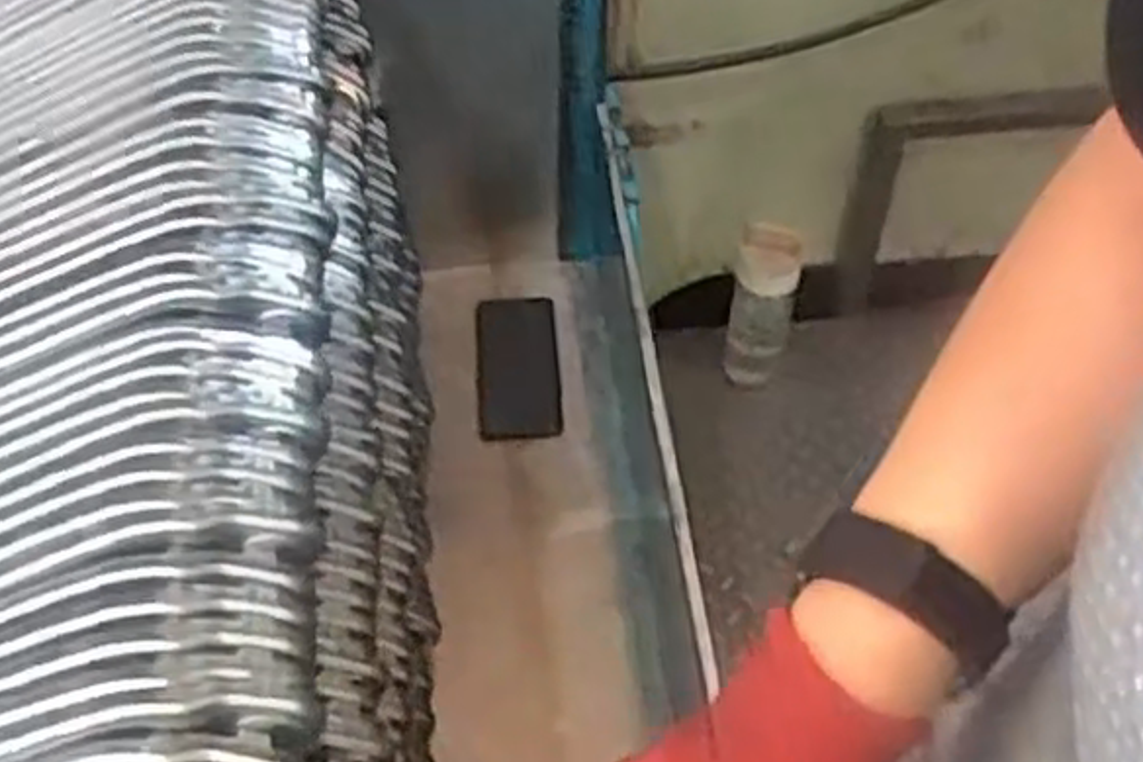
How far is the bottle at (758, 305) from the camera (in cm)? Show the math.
Edges: (777, 225), (745, 387)
Physical span ≈ 19.0 cm
Span in pixels = √((777 − 745)² + (387 − 225)²) = 165 px
Focal length ≈ 1280 px
Distance = focal length × physical span / span in pixels = 1280 × 19.0 / 165 = 147.4 cm
